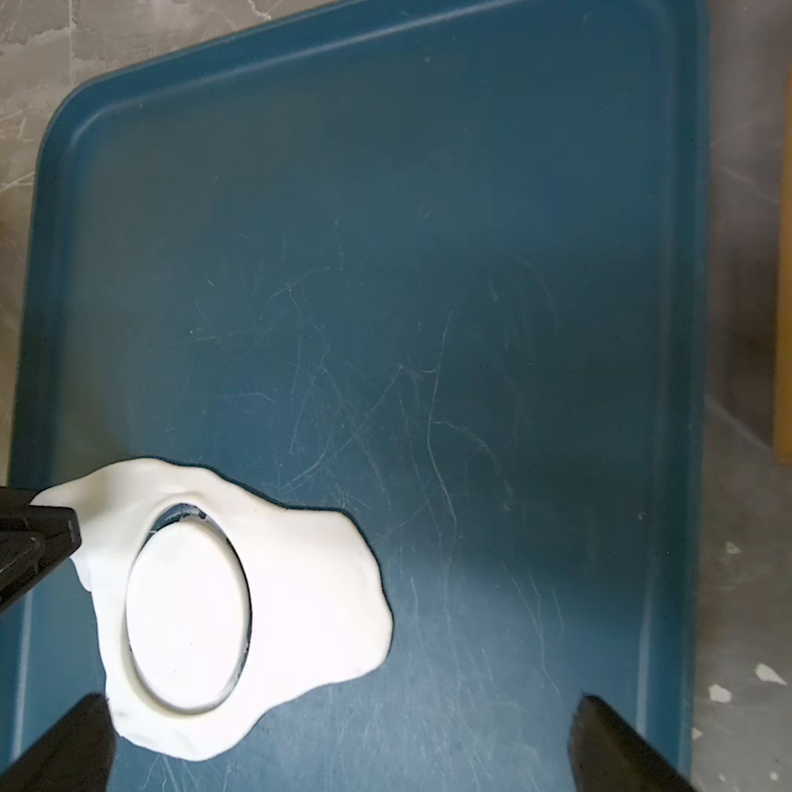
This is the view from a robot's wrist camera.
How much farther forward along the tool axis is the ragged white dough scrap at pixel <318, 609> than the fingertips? 7.7 cm
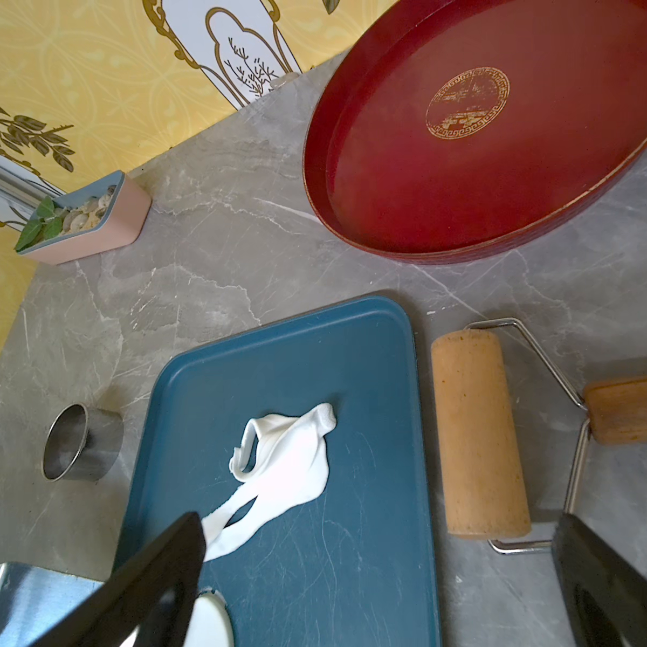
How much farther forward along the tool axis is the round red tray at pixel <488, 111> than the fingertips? 27.2 cm
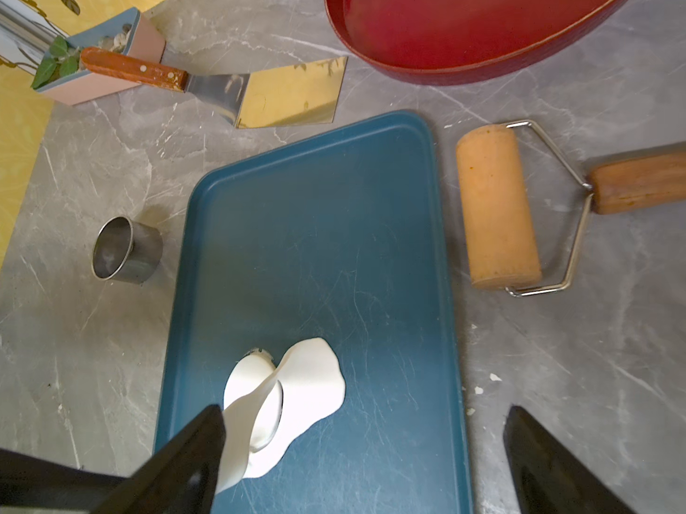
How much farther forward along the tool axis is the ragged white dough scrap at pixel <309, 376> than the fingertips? 11.3 cm
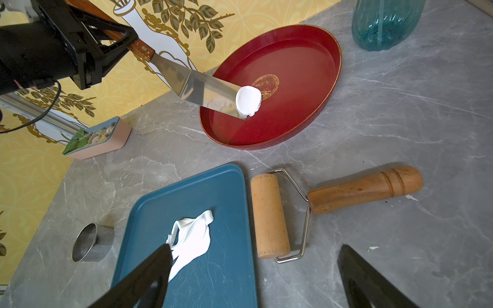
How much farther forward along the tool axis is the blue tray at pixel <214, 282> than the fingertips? 7.6 cm
